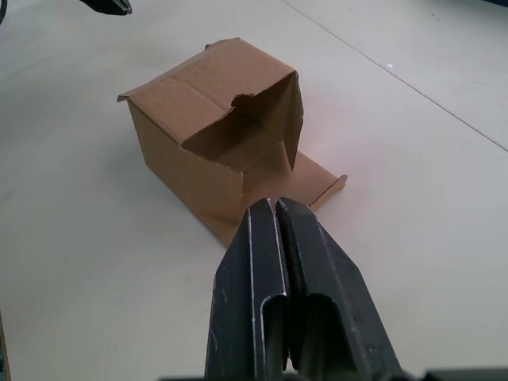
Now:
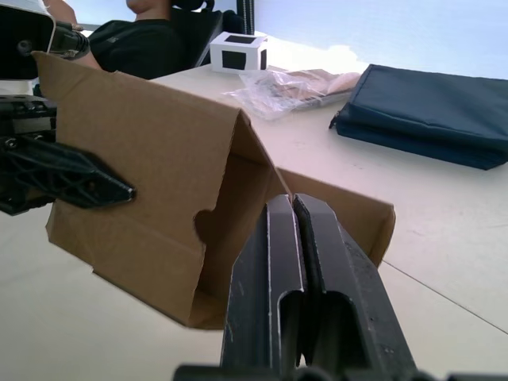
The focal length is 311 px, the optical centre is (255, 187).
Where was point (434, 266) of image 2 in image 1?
[491, 123]
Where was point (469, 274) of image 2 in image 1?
out of view
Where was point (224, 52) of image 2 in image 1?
out of view
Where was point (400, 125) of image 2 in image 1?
out of view
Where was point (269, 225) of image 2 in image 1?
on the gripper
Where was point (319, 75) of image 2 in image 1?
out of view
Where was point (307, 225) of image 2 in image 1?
on the gripper
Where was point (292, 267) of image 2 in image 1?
on the gripper
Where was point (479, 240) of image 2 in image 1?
out of view
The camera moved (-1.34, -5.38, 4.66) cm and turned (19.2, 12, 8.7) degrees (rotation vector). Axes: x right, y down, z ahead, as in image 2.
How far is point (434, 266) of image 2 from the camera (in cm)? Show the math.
Match in image 1: (491, 123)
Lens distortion: small
With the camera's turn undone = (491, 123) rotated by (-19.2, -12, -8.7) degrees = (394, 204)
Parallax in y = 204 - 266 = -62 px
Pixels from centre = 204 - 187 = 17 px
Depth = (focal length * move down - pixels from centre * move ahead) / parallax = (311 * (-5.38) - 17 * 4.66) / (-62) = (-1673.18 - 79.22) / (-62) = -1752.4 / (-62) = 28.3 cm
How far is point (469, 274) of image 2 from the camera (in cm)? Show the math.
Match in image 1: out of view, so can't triangulate
Estimated depth ≈ 26.5 cm
